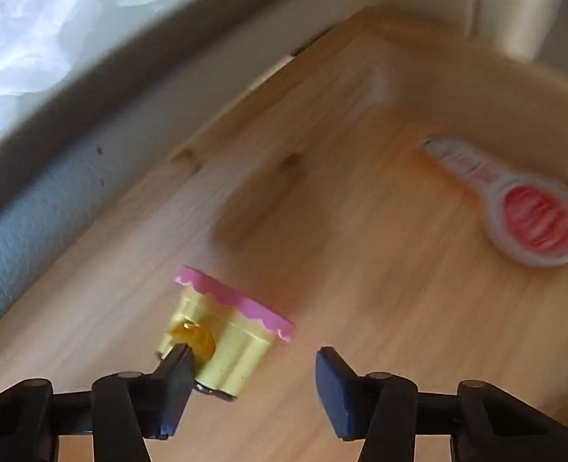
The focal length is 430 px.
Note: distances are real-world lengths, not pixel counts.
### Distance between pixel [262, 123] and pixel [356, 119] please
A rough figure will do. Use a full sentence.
Measured point to point, pixel [262, 123] and pixel [356, 119] are 7 centimeters apart.

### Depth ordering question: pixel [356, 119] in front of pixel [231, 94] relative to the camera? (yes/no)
No.

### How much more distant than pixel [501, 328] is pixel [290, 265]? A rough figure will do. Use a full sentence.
Subtracting the depth of pixel [501, 328] from that of pixel [290, 265] gives 3 centimeters.

